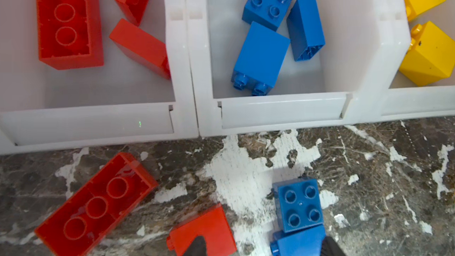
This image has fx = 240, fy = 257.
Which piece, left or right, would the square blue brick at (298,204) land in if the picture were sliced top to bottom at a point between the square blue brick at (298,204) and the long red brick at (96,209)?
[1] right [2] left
1
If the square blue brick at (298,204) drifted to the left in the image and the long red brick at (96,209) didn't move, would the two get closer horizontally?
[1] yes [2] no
1
